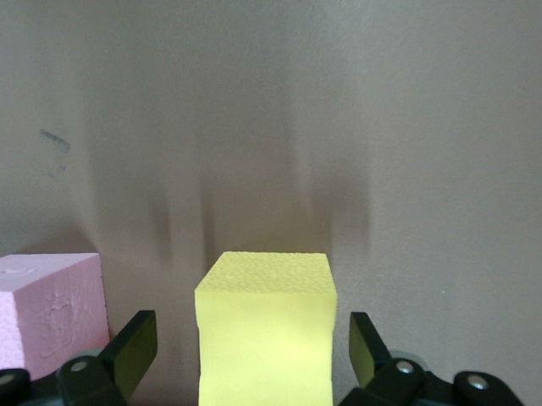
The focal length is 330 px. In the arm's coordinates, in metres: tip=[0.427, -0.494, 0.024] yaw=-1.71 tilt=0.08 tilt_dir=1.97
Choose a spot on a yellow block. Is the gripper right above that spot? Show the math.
Yellow block: at (266, 304)
Where the gripper would land: (253, 330)
Gap right in the image ~ 0.010 m
Gap up in the image ~ 0.026 m
Image right, in the arm's axes = (cos(yaw), sin(yaw)) = (cos(-1.71), sin(-1.71)) = (-0.139, -0.990)
Image up, in the arm's axes = (-sin(yaw), cos(yaw)) = (0.990, -0.139)
Move = gap right * image right + gap up * image up = 0.010 * (-0.139, -0.990) + 0.026 * (0.990, -0.139) = (0.024, -0.014) m
New position = tip + move = (0.427, -0.494) + (0.024, -0.014) = (0.451, -0.508) m
Length of the move = sqrt(0.024**2 + (-0.014)**2) = 0.028 m
Lined up (within 0.02 m)? 0.028 >= 0.02, so no
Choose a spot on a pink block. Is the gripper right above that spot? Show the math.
Pink block: at (53, 316)
Where the gripper would land: (253, 330)
Gap right in the image ~ -0.101 m
Gap up in the image ~ 0.008 m
Image right, in the arm's axes = (cos(yaw), sin(yaw)) = (cos(-1.71), sin(-1.71)) = (-0.139, -0.990)
Image up, in the arm's axes = (-sin(yaw), cos(yaw)) = (0.990, -0.139)
Move = gap right * image right + gap up * image up = -0.101 * (-0.139, -0.990) + 0.008 * (0.990, -0.139) = (0.022, 0.099) m
New position = tip + move = (0.427, -0.494) + (0.022, 0.099) = (0.449, -0.395) m
Length of the move = sqrt(0.022**2 + 0.099**2) = 0.101 m
Lined up (within 0.02 m)? 0.101 >= 0.02, so no
